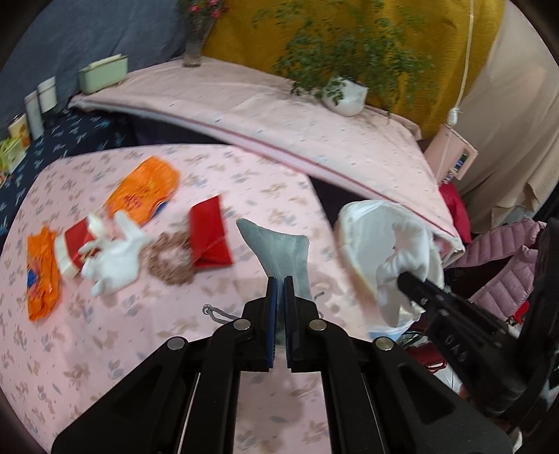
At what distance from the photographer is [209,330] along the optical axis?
0.212 metres

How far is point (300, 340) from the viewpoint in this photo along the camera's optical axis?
7.7 centimetres

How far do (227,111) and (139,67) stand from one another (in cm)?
78.8

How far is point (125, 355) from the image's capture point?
0.162 metres

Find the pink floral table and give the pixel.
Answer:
(105, 349)

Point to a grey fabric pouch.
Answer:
(280, 251)

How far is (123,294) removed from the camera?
20.4 cm

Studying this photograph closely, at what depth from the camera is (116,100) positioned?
423 millimetres

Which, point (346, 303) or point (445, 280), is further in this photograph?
point (445, 280)

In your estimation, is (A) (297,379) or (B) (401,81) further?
(B) (401,81)

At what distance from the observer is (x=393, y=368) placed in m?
0.052

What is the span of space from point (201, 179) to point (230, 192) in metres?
0.060

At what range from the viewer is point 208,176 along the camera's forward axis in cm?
36.1

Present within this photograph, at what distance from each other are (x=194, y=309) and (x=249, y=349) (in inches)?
7.19

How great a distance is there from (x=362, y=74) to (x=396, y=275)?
0.798 m

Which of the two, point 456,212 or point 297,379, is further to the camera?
point 456,212

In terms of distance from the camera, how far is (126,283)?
0.210 metres

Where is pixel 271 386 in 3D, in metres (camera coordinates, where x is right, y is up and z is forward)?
(-0.010, -0.175, 0.189)

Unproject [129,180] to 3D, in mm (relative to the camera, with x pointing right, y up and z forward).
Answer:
(-245, 76, 282)
